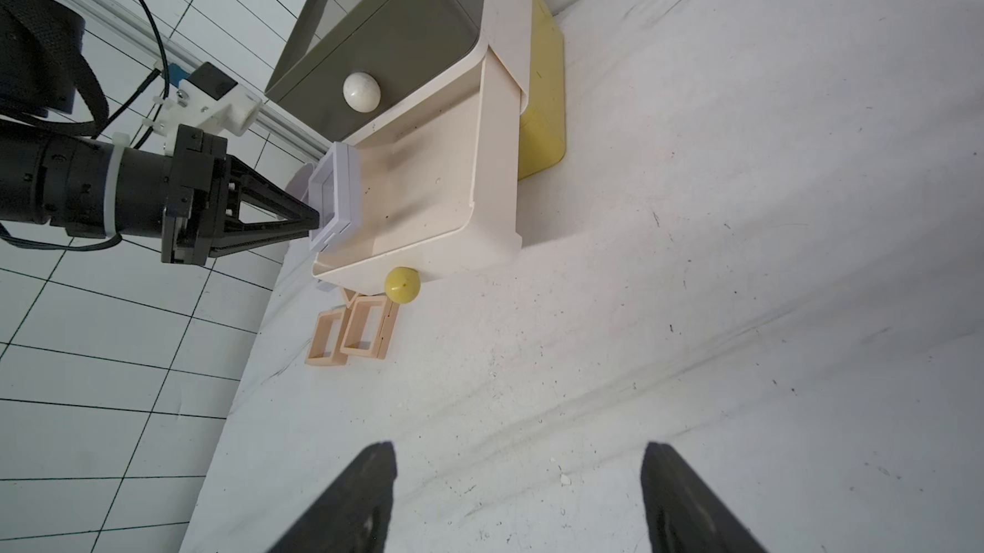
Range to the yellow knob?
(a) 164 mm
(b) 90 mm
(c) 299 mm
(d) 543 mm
c

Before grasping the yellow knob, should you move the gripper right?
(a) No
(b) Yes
a

